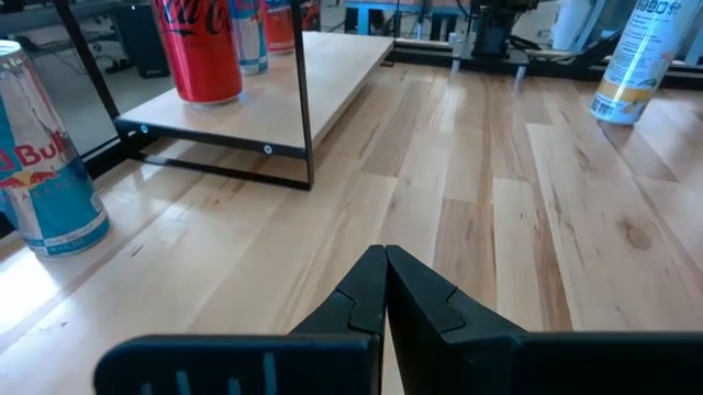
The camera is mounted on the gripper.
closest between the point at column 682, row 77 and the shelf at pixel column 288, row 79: the shelf at pixel column 288, row 79
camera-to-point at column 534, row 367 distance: 36 millimeters
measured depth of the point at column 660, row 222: 294 millimeters
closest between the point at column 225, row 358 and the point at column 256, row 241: the point at column 225, row 358
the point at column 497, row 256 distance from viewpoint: 262 millimeters
